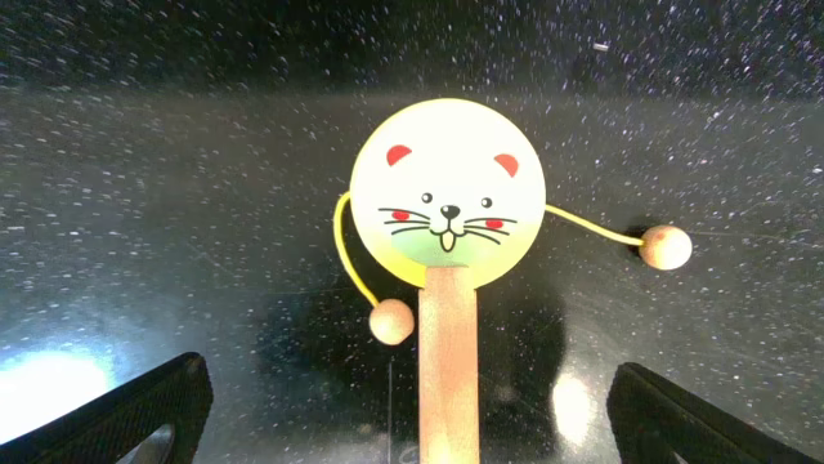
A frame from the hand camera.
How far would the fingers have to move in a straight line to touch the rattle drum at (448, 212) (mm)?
38
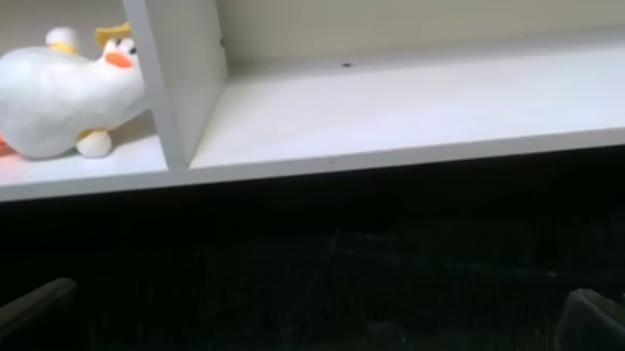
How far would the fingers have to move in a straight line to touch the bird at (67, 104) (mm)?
278
